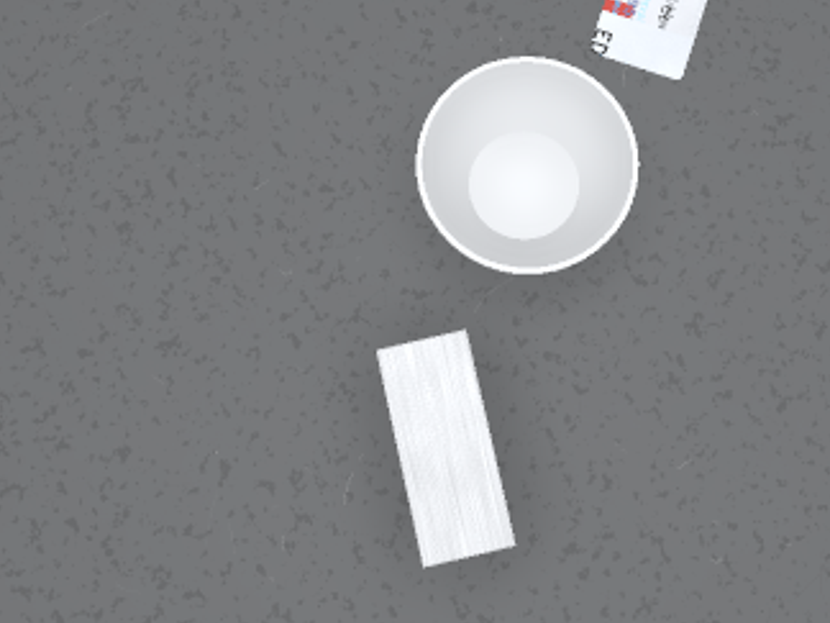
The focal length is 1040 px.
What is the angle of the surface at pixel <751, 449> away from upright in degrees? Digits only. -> 90
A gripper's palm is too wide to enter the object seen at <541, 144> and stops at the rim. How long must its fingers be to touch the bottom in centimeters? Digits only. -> 4.7
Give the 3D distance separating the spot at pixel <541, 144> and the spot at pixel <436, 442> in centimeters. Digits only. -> 17.0
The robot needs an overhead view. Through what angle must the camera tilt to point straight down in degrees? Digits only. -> 7
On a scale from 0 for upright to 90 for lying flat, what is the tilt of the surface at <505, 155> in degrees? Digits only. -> 90
